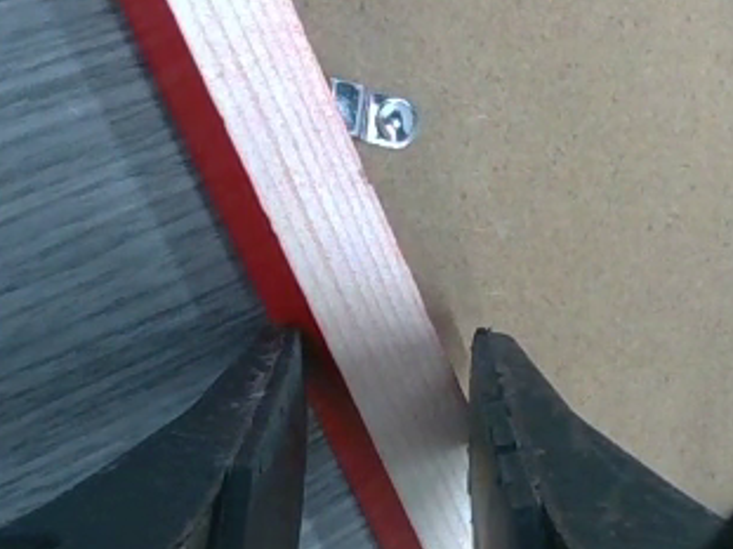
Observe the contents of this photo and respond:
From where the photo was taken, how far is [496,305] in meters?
0.16

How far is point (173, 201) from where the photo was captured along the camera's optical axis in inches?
5.73

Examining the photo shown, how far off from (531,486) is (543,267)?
8.0 cm

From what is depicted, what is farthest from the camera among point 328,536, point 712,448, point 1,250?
point 712,448

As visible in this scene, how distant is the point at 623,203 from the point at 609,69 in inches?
0.89

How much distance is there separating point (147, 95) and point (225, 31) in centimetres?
1.9

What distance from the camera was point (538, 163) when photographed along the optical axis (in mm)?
162

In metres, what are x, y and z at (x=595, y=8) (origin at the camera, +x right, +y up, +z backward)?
(0.038, 0.044, -0.164)

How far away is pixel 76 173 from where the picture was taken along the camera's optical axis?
0.457ft

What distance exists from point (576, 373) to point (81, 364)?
79 mm

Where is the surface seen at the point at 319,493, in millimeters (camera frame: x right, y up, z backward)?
(-7, -34, -159)

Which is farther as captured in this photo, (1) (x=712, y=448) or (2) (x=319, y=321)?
(1) (x=712, y=448)

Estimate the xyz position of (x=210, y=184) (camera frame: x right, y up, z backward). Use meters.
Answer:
(-0.022, 0.013, -0.145)

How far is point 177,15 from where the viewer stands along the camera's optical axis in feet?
0.42

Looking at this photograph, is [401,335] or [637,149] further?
[637,149]

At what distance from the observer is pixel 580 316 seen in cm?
16.8

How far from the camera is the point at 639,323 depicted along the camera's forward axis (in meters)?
0.17

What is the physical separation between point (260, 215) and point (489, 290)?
0.04m

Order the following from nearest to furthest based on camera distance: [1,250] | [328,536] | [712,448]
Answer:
[1,250] < [328,536] < [712,448]

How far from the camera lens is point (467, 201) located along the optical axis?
157 millimetres

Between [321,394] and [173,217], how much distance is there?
0.03 metres

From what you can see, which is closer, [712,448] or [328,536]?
[328,536]

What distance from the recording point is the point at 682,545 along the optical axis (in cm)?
7.4
